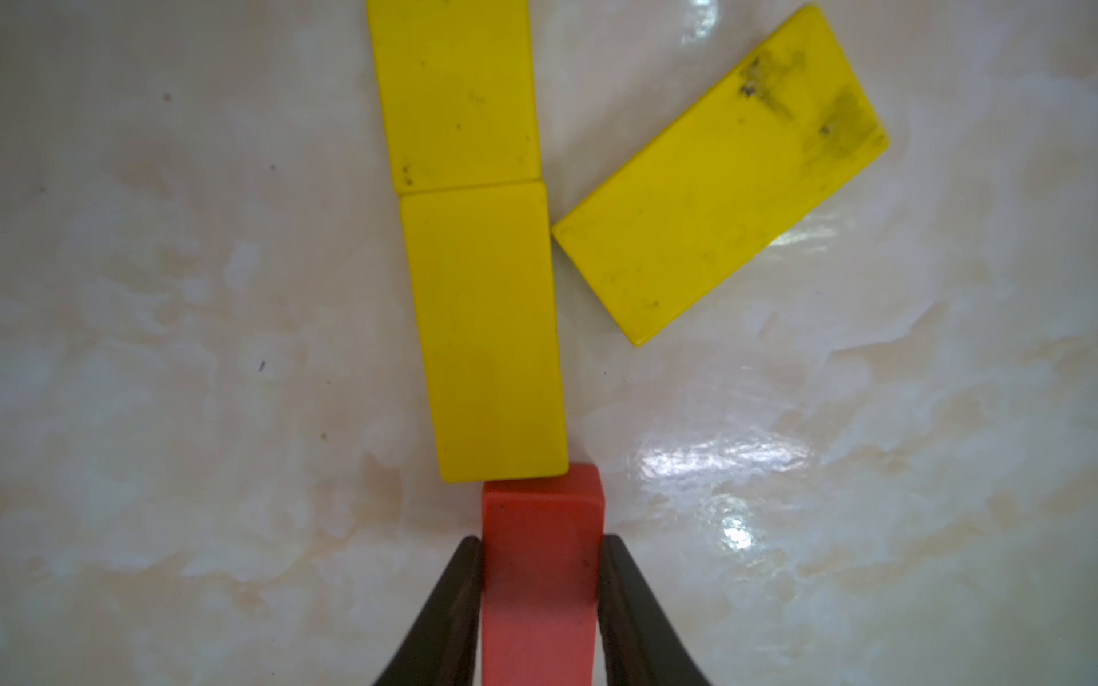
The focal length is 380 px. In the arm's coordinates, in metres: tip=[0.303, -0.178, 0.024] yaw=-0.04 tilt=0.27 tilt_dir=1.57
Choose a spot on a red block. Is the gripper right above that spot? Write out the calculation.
Red block: at (540, 570)
Spot straight below the gripper: (543, 553)
Error right in the image ≈ -0.001 m
Error up in the image ≈ 0.000 m
Image right, in the arm's axes = (cos(yaw), sin(yaw)) = (cos(-0.04), sin(-0.04)) = (0.999, -0.040)
Image up, in the arm's axes = (-sin(yaw), cos(yaw)) = (0.040, 0.999)
Move = error right × image right + error up × image up = -0.001 × (0.999, -0.040) + 0.000 × (0.040, 0.999) = (-0.001, 0.000) m
Target = tip + move = (0.303, -0.178) + (-0.001, 0.000) = (0.302, -0.178) m
Distance to move = √((-0.001)² + 0.000²) = 0.001 m
Lined up (within 0.02 m)? 0.001 < 0.02, so yes
